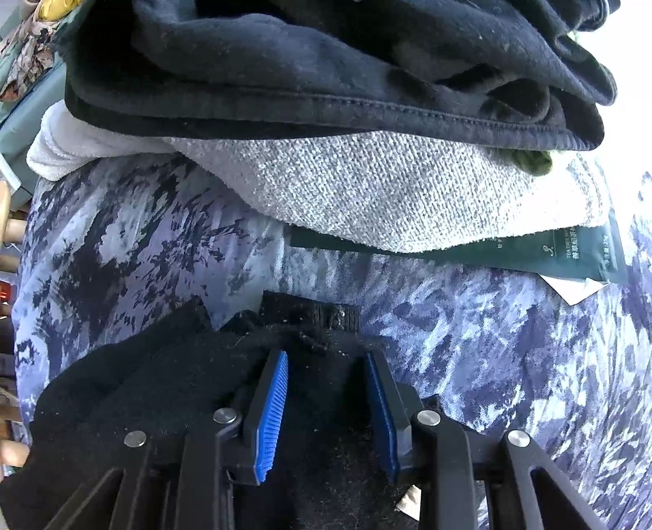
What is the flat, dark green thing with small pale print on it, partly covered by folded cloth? A packet
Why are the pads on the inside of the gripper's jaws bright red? The pads on the gripper's jaws are blue, not red.
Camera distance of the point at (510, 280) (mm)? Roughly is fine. I'd say 130mm.
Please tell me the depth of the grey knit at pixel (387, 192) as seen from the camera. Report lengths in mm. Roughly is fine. Its depth is about 114mm.
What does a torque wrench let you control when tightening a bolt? It lets you control how much turning force is applied to the bolt.
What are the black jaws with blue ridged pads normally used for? They are used for gripping and picking up objects.
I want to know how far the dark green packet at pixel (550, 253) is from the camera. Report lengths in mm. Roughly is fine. Looks like 125mm.
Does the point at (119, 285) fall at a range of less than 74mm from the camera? no
